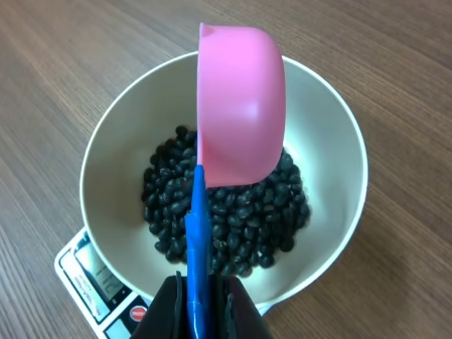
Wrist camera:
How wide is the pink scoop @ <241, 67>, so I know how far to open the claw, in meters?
0.035

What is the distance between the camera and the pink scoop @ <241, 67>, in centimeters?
12.5

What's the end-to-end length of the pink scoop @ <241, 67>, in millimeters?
65

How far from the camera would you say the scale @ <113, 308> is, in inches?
10.0

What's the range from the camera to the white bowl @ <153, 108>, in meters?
0.242

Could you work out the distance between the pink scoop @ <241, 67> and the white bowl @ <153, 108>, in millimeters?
129

